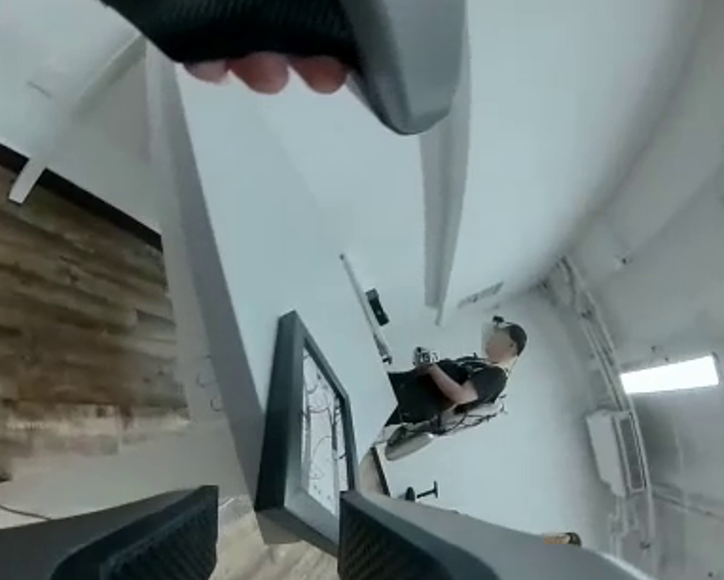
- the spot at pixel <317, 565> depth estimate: 1.09 meters.
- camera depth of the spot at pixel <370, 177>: 1.39 meters.
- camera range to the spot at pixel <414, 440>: 1.61 meters.
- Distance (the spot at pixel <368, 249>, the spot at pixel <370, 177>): 0.58 meters.
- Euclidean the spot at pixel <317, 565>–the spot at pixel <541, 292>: 4.01 meters.
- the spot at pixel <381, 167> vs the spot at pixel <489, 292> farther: The spot at pixel <489, 292>.
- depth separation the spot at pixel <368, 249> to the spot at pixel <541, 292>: 1.89 meters.
